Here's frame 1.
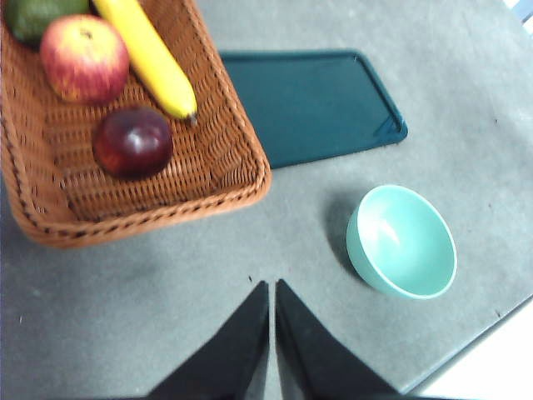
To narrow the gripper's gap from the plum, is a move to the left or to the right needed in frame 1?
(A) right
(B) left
(B)

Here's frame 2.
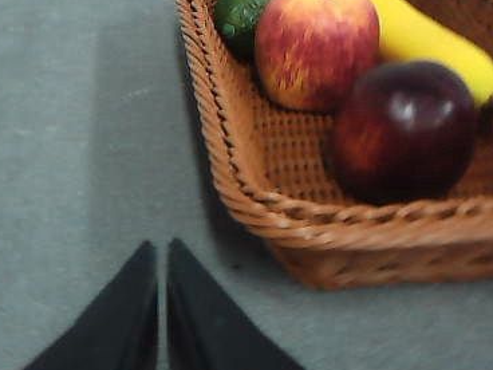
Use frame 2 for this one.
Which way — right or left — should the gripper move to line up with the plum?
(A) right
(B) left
(A)

